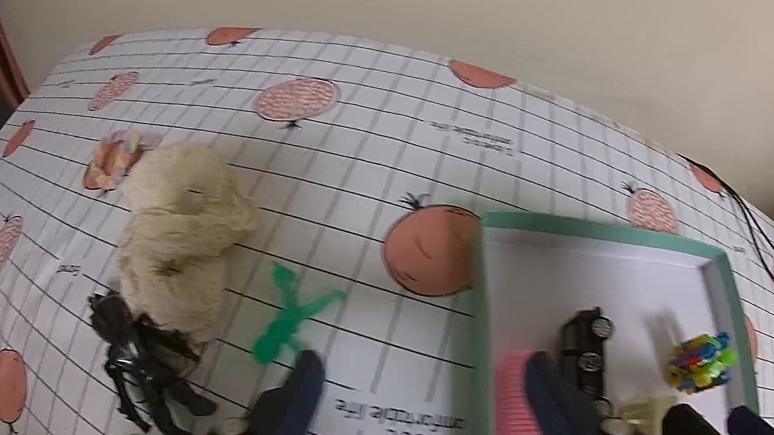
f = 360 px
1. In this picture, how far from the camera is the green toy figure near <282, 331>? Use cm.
17.1 cm
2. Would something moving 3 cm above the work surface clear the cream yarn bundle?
No
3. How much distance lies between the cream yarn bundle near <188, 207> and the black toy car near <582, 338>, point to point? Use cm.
22.9 cm
